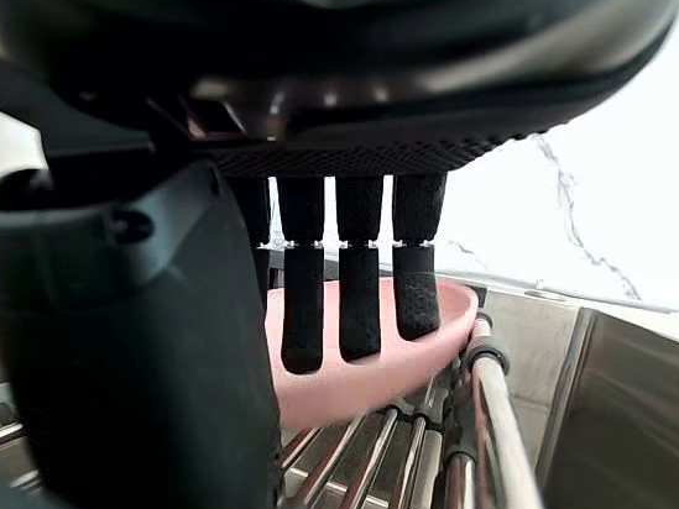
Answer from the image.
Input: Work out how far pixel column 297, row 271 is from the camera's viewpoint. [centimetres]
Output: 13.2
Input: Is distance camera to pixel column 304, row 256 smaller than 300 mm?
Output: Yes.
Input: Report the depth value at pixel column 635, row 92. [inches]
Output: 15.7
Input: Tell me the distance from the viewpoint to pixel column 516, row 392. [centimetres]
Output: 27.7
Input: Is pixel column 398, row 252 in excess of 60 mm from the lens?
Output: Yes.
